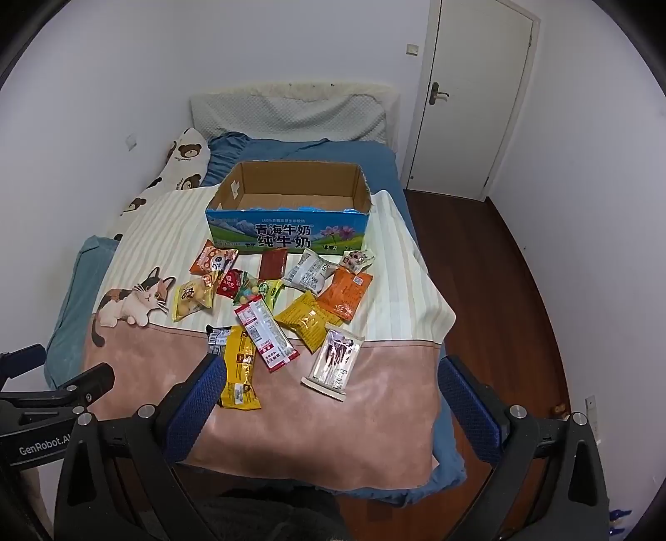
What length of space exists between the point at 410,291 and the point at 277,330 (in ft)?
0.885

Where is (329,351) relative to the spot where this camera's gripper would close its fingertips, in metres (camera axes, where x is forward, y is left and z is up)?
(0.310, 0.005, -0.085)

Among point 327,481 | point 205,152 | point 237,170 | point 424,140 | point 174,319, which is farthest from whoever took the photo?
point 424,140

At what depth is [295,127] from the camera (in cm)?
160.2

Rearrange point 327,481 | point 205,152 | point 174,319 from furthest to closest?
point 205,152 > point 174,319 > point 327,481

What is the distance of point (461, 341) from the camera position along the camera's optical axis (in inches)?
49.93

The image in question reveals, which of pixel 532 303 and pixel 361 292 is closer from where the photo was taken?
pixel 361 292

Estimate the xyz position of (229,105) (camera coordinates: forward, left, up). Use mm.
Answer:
(1449, 745, 1286)

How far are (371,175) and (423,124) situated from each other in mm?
799

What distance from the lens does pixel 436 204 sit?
203.3 cm

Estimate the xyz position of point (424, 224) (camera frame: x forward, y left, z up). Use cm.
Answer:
(185.1, -71.5, 43.5)

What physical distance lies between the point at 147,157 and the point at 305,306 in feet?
4.953

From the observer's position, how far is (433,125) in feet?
5.308

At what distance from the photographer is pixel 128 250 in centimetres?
56.9

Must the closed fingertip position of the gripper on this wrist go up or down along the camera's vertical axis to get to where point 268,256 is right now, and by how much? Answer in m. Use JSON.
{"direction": "up", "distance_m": 0.091}

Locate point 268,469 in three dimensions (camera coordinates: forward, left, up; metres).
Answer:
(0.346, 0.109, -0.324)

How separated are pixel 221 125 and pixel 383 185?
131.8cm

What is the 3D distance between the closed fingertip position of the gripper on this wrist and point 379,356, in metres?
0.348

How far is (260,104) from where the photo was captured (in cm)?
146.7

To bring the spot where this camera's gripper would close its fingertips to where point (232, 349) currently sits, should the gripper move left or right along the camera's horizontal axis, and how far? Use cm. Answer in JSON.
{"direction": "left", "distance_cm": 18.1}

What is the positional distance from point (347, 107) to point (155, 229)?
150.6 cm

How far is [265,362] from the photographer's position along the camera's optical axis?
432 millimetres

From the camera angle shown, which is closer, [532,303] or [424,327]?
[424,327]

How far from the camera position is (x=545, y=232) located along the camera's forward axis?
4.437 ft

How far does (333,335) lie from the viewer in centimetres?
45.1

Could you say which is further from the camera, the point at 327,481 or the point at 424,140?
the point at 424,140

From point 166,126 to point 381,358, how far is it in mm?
1865
